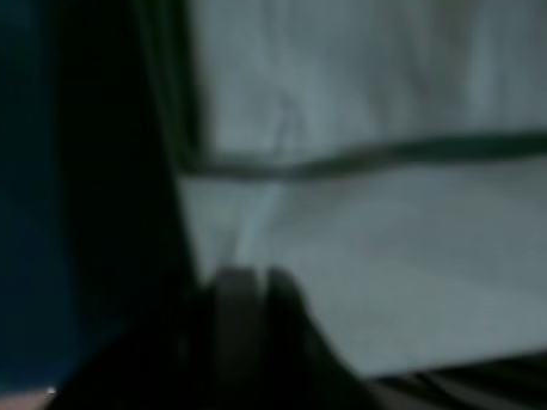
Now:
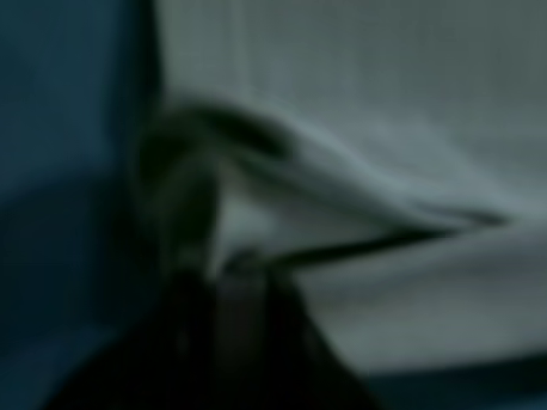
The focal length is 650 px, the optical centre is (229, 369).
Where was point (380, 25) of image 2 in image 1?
out of view
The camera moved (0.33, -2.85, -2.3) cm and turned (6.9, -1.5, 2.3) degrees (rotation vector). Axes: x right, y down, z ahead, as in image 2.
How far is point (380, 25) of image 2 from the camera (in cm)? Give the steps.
Match in image 1: out of view, so can't triangulate
Depth ≈ 15.0 cm
